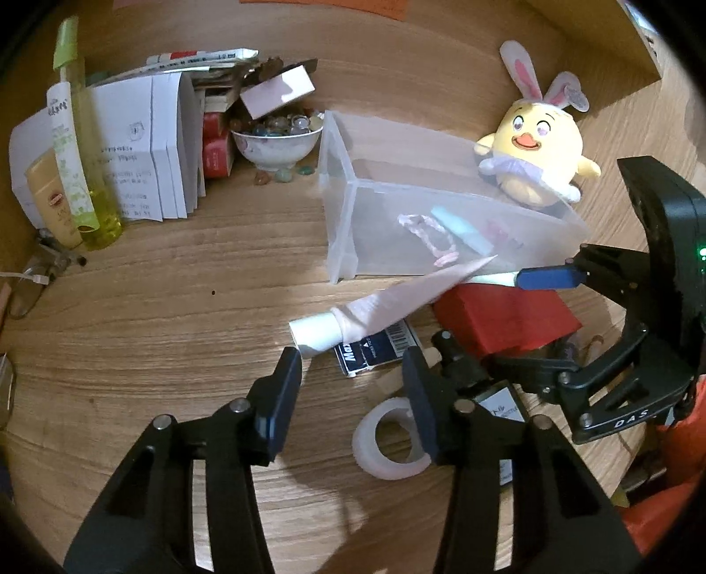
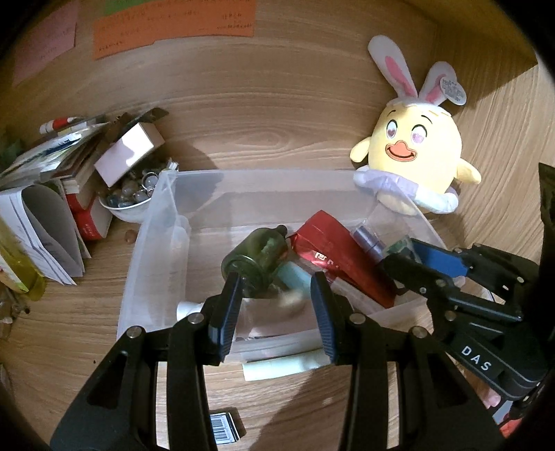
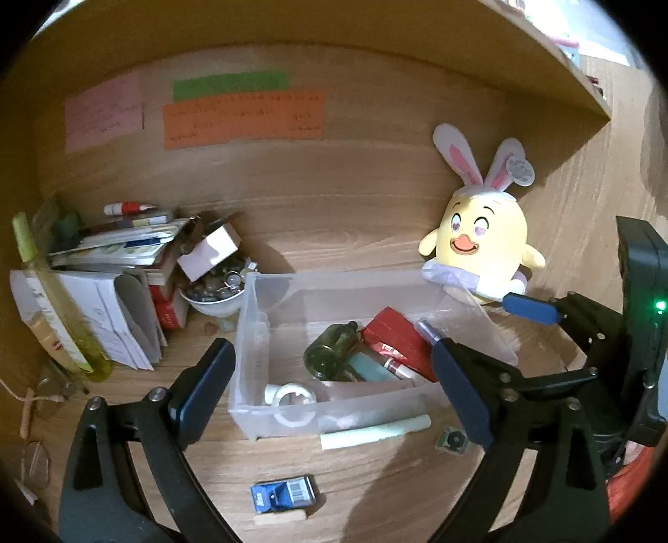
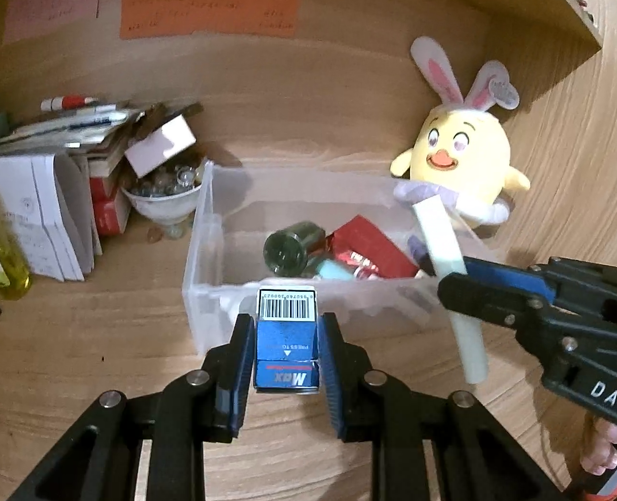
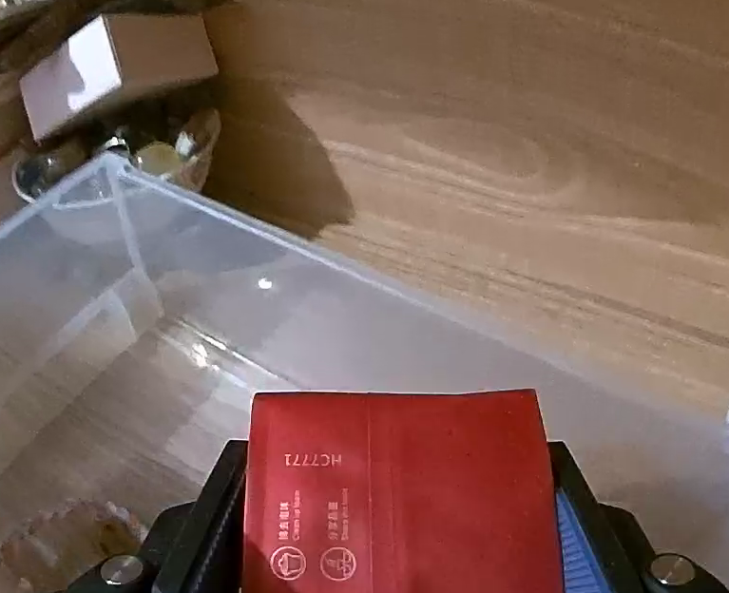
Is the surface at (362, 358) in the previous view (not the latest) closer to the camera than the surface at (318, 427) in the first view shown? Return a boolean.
true

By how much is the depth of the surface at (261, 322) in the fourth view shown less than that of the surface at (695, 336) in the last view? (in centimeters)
13.1 cm

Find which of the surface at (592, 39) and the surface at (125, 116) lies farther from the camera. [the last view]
the surface at (125, 116)

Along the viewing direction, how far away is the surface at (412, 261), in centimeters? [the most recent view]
30.5 cm

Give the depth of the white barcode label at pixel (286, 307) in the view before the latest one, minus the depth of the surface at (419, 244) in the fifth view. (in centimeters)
-16.9 cm

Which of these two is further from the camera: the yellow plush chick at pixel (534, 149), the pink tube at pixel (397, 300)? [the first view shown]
the yellow plush chick

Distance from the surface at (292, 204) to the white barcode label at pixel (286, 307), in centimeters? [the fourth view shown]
20.1 cm

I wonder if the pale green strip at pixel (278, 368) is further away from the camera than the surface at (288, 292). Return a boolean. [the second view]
false

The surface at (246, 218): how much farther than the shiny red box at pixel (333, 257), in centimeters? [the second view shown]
4.6 cm

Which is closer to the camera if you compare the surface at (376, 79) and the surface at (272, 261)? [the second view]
the surface at (272, 261)

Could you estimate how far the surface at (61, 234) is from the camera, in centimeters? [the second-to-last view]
18.4 cm

